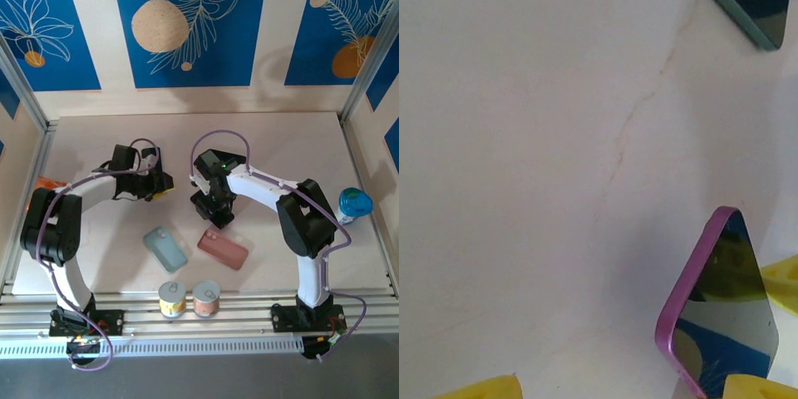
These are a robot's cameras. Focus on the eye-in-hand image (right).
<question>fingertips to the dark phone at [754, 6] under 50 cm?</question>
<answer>yes</answer>
